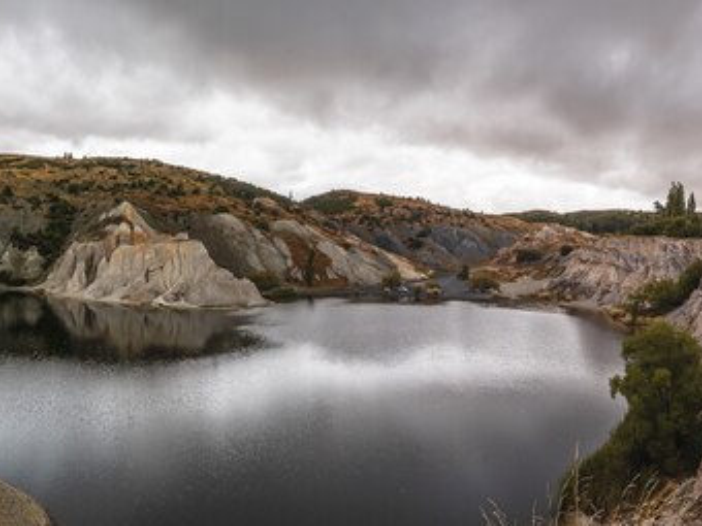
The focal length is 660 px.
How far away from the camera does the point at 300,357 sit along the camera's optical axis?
59.1 meters

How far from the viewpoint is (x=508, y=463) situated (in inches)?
1313

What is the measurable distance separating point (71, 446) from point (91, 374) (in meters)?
18.3

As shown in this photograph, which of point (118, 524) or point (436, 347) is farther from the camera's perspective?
point (436, 347)

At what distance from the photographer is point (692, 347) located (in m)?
30.4

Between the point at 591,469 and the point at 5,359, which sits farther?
the point at 5,359

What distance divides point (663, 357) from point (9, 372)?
4292 cm

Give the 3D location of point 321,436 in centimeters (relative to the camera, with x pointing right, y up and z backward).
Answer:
(-172, -934, -3571)

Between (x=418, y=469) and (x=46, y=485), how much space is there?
1669cm

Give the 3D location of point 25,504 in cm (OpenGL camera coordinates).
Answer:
(-1139, -847, -2191)

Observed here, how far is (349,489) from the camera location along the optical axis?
28728 mm

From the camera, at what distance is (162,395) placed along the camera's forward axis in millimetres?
43268

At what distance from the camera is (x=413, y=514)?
88.3 feet

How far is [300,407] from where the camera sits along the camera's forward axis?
1637 inches

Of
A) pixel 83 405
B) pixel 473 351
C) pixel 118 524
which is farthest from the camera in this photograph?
pixel 473 351

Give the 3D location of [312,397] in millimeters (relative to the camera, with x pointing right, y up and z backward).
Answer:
(-2698, -9025, -44529)

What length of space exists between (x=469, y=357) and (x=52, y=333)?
42.8 metres

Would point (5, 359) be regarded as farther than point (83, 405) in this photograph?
Yes

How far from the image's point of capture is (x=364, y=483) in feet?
96.7

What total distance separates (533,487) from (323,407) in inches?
591

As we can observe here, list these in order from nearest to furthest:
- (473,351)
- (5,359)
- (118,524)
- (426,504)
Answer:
1. (118,524)
2. (426,504)
3. (5,359)
4. (473,351)

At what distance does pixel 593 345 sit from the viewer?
239ft

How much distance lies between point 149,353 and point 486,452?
3483 cm
